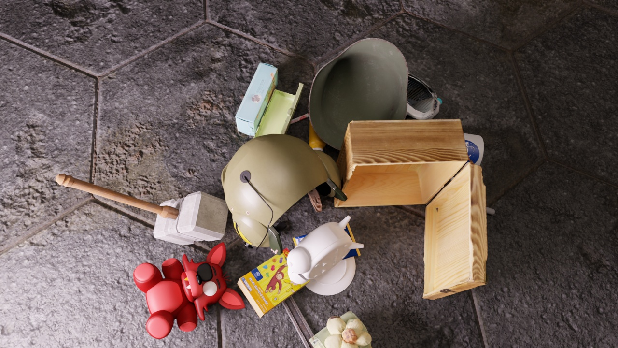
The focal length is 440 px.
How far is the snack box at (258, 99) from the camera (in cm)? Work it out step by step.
Edge pixels: (270, 65), (242, 133)
Real size ≈ 18.8 cm
Size in the image = sqrt((270 - 242)^2 + (133 - 65)^2) = 74 px
Distance = focal length * real size / size in the image = 440 * 18.8 / 74 = 111.8 cm
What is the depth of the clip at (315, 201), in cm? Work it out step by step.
Edge pixels: (311, 190), (320, 211)
Real size ≈ 5.7 cm
Size in the image = sqrt((320 - 311)^2 + (211 - 190)^2) = 23 px
Distance = focal length * real size / size in the image = 440 * 5.7 / 23 = 109.0 cm
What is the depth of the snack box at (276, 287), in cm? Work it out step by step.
Edge pixels: (237, 285), (288, 251)
Real size ≈ 13.3 cm
Size in the image = sqrt((288 - 237)^2 + (285 - 251)^2) = 61 px
Distance = focal length * real size / size in the image = 440 * 13.3 / 61 = 95.9 cm
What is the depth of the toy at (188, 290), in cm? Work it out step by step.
Edge pixels: (145, 329), (244, 303)
Real size ≈ 21.5 cm
Size in the image = sqrt((244 - 145)^2 + (329 - 303)^2) = 102 px
Distance = focal length * real size / size in the image = 440 * 21.5 / 102 = 92.7 cm
